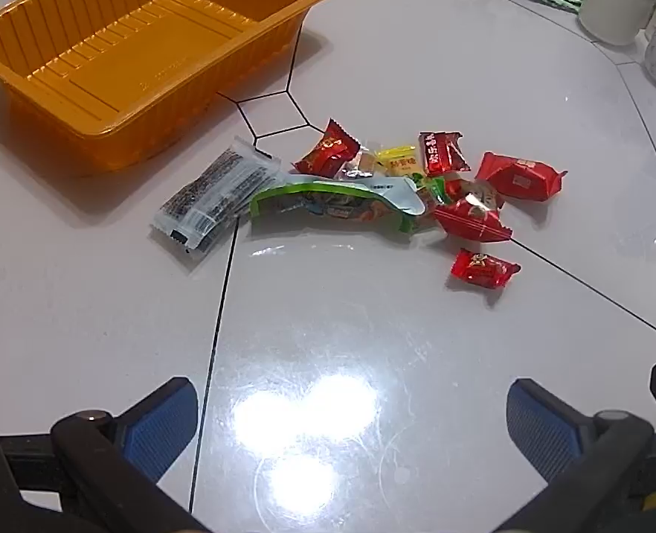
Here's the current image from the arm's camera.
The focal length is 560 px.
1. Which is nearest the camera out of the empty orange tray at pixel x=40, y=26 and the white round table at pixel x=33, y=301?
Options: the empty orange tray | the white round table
the white round table
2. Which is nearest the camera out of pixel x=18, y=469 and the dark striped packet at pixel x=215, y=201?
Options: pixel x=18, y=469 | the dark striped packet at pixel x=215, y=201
pixel x=18, y=469
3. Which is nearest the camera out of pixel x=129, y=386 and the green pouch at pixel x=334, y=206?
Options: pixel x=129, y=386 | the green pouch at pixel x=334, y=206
pixel x=129, y=386
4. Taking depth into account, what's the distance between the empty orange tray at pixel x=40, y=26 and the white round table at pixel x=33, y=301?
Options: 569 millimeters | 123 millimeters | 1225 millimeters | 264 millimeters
264 millimeters
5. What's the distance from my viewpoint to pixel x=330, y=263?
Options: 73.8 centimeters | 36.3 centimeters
36.3 centimeters
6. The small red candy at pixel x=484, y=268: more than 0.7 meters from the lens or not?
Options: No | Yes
No
